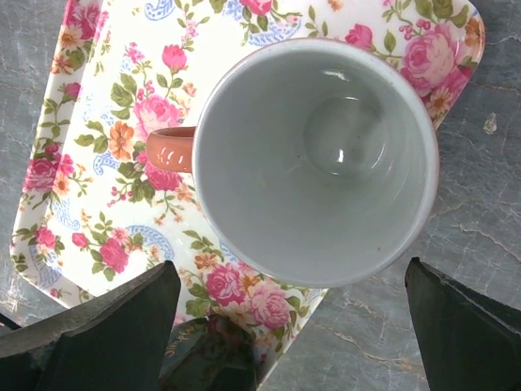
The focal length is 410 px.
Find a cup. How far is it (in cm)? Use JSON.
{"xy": [307, 153], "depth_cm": 22.4}
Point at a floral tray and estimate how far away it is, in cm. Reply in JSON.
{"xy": [111, 219], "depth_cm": 28.6}
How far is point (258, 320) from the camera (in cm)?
28.1
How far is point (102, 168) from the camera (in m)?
0.274
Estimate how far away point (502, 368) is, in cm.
8.1
